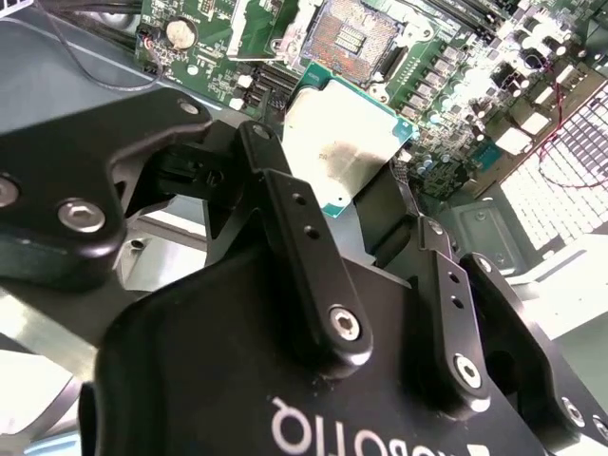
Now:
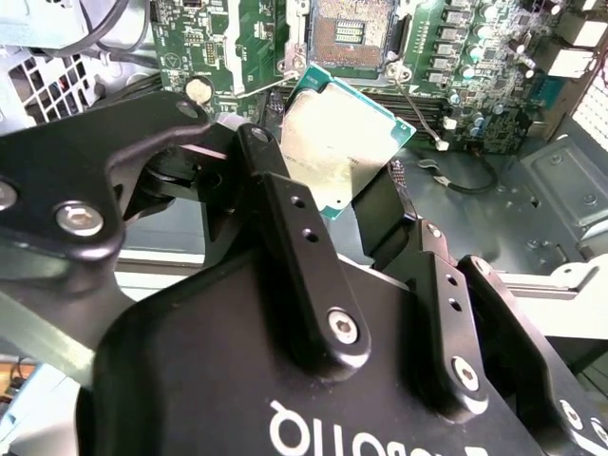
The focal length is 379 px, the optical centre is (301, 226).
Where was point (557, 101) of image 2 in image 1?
[491, 168]
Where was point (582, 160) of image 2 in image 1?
[500, 223]
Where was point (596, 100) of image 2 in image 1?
[522, 177]
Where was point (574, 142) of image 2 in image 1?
[496, 206]
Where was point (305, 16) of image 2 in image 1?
[316, 7]
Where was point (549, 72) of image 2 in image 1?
[496, 142]
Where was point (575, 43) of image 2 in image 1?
[522, 126]
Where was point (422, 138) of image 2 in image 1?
hidden
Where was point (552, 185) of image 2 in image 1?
[472, 237]
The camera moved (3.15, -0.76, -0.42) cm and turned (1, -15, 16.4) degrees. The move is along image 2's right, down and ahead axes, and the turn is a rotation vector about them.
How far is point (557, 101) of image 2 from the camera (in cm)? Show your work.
Same point in image 1: (491, 168)
Lens distortion: small
Without the rotation = (491, 168) rotated by (-1, 15, -16.4) degrees = (605, 88)
Parallax in x = 605 - 557 = 48 px
Pixels from centre = 605 - 301 = 304 px
Depth = (focal length × move right - pixels from centre × move ahead) / parallax = (379 × 3.15 - 304 × (-0.42)) / 48 = (1193.85 - (-127.68)) / 48 = 1321.53 / 48 = 27.5 cm
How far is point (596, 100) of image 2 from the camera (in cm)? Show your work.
Same point in image 1: (522, 177)
Lens distortion: small
Without the rotation = (522, 177) rotated by (-1, 15, -16.4) degrees = (651, 85)
Parallax in x = 651 - 596 = 55 px
Pixels from centre = 651 - 301 = 350 px
Depth = (focal length × move right - pixels from centre × move ahead) / parallax = (379 × 3.15 - 350 × (-0.42)) / 55 = (1193.85 - (-147)) / 55 = 1340.85 / 55 = 24.4 cm
